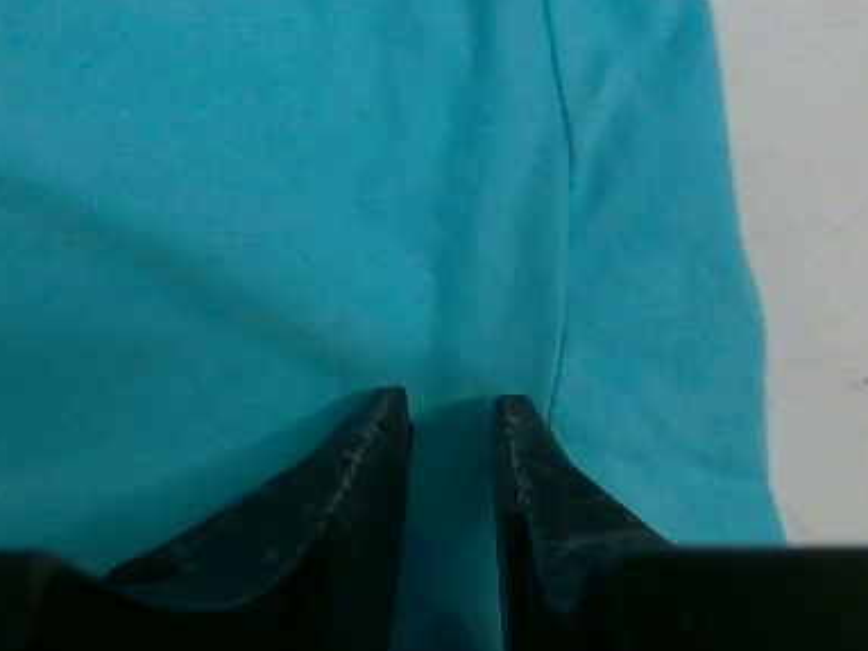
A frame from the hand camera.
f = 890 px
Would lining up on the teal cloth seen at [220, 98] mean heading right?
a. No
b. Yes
a. No
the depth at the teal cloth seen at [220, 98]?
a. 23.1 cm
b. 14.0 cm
b. 14.0 cm
